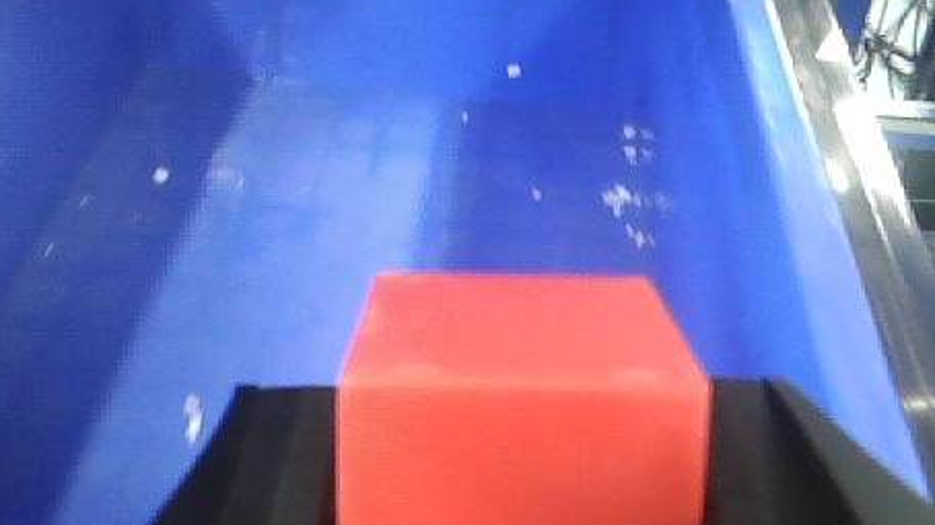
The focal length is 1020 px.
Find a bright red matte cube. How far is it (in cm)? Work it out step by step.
Location: (522, 476)
Edges: (336, 488), (705, 488)
Size in pixels = 705 − 336 = 369 px
True size ≈ 3.4 cm
Distance = focal length × true size / size in pixels = 1020 × 3.4 / 369 = 9.4 cm
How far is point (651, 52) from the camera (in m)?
0.589
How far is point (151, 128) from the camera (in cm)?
59.2
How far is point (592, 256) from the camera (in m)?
0.541
